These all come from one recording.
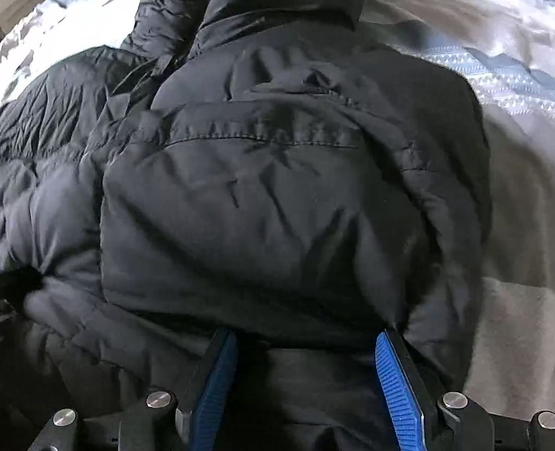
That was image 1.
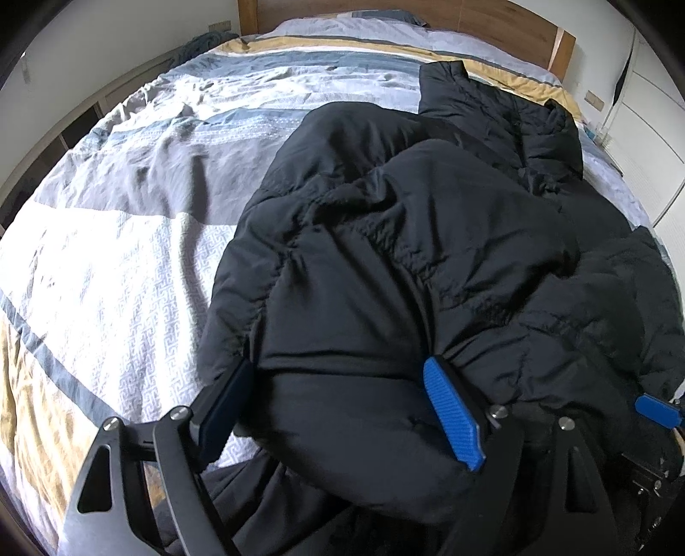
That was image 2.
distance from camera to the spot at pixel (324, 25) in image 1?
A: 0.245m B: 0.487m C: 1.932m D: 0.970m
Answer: A
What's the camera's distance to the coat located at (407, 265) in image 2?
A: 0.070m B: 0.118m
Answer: B
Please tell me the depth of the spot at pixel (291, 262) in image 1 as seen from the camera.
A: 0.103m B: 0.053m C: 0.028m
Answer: A
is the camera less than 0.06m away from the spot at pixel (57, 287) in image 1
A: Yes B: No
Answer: B
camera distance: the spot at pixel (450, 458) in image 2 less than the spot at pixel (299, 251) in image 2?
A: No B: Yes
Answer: B
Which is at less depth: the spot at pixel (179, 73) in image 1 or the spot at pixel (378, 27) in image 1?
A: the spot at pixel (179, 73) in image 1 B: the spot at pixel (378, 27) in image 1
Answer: A
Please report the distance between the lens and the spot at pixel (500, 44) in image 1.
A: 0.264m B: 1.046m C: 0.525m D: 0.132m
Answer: A
